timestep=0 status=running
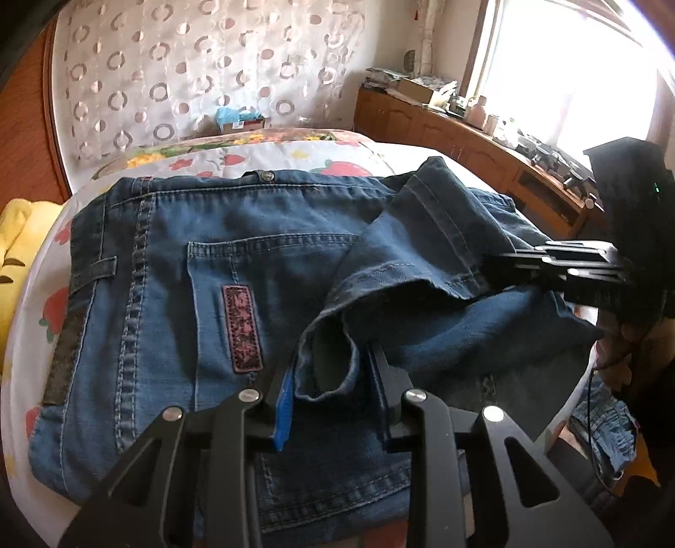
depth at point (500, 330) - 4.9 inches.
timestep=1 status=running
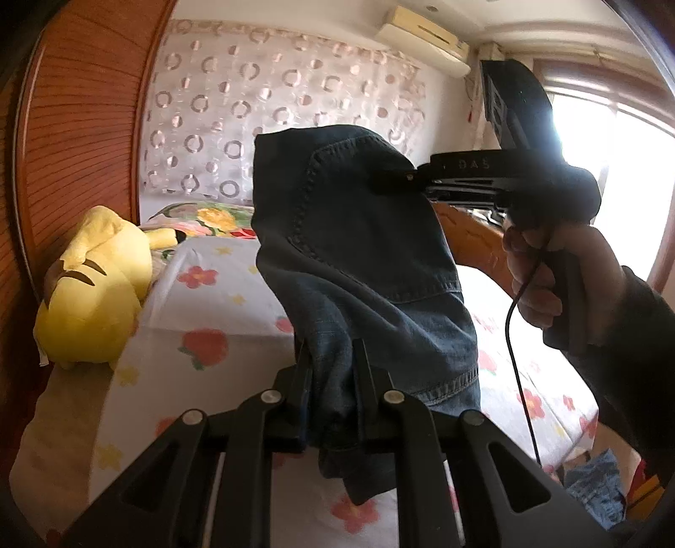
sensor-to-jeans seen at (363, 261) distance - 6.9 inches.
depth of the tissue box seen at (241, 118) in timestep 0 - 58.1 inches.
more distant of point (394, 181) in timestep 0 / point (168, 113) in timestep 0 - Point (168, 113) in timestep 0.
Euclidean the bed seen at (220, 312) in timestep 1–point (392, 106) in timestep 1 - 85.6 inches.
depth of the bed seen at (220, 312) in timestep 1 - 10.6 inches.
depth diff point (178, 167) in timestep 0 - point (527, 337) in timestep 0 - 5.7 inches.
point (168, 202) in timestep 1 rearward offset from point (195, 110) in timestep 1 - 12.4 inches.
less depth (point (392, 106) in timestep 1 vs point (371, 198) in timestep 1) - Point (371, 198) in timestep 1.
